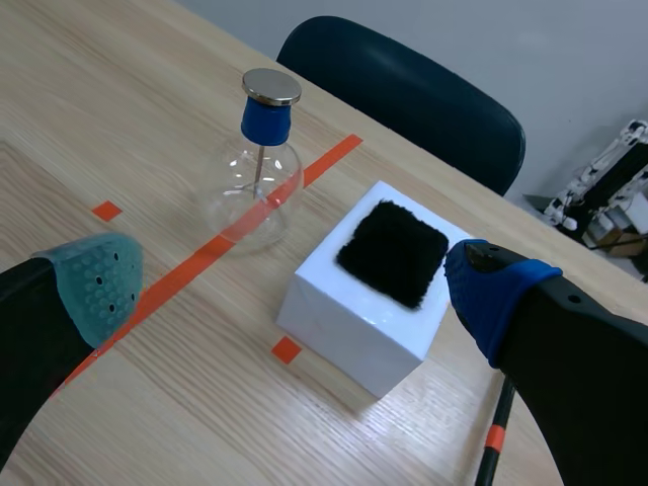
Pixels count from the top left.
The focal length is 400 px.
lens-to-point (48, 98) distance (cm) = 44.6
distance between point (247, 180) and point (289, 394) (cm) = 17.8
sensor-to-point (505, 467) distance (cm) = 32.4
